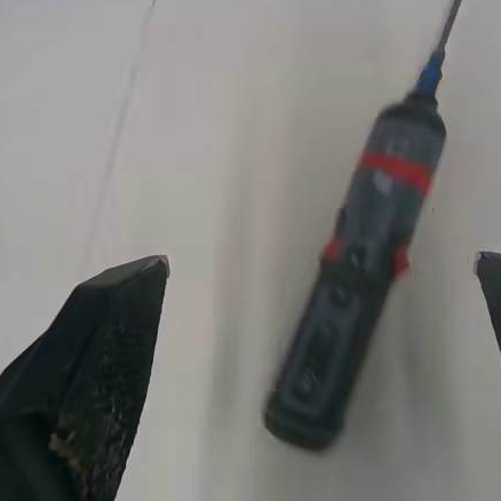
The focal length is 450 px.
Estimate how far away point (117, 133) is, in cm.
28.6
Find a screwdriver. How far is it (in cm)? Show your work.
Location: (366, 252)
Edges: (350, 184), (419, 211)
Span in the image = √((419 - 350)² + (211 - 184)²) = 74 px
Physical span ≈ 3.1 cm
Distance = focal length · physical span / span in the image = 450 · 3.1 / 74 = 18.9 cm
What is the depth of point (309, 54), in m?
0.253
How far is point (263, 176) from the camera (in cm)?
24.0
